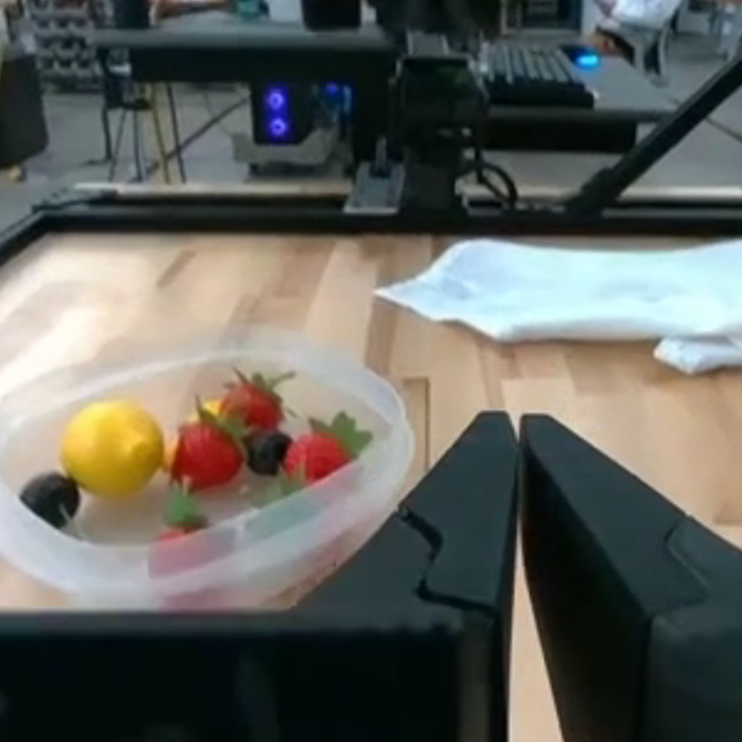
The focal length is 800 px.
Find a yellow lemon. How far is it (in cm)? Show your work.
Location: (115, 443)
Opposite edges: (63, 448), (162, 448)
Apparent span = 162 - 63 = 99 px
Physical span ≈ 4.3 cm
Depth = focal length × physical span / apparent span = 800 × 4.3 / 99 = 34.7 cm
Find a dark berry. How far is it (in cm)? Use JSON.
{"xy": [58, 495], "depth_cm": 35.9}
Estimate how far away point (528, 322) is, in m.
0.564
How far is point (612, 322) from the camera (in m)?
0.559
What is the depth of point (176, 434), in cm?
40.6
